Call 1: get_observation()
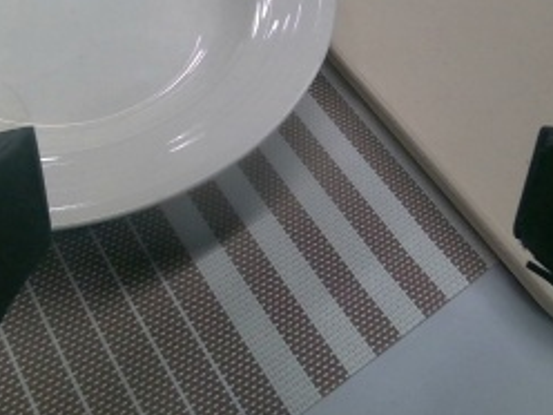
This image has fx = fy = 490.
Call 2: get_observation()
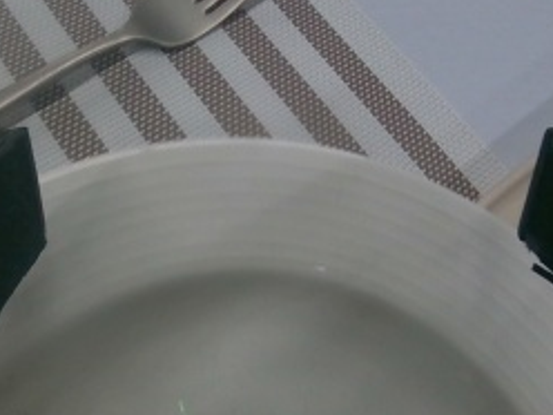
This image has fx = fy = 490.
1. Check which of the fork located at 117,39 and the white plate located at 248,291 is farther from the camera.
fork
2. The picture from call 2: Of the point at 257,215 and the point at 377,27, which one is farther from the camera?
point at 377,27
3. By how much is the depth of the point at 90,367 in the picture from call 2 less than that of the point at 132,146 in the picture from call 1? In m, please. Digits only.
0.039
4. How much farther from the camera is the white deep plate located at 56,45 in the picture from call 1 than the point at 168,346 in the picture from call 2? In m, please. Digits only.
0.071
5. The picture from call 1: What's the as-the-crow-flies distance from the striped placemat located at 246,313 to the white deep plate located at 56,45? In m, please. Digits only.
0.131
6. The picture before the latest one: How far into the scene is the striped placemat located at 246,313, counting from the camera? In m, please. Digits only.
0.162
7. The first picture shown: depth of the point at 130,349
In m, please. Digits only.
0.152
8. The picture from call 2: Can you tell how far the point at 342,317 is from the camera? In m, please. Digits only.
0.122
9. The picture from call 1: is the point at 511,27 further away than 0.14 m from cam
yes
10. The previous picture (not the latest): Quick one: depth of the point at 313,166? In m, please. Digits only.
0.190
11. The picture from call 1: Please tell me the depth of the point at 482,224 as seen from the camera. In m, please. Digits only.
0.183
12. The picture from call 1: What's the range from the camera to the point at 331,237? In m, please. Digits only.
0.178
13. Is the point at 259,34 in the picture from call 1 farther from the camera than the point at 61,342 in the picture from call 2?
yes
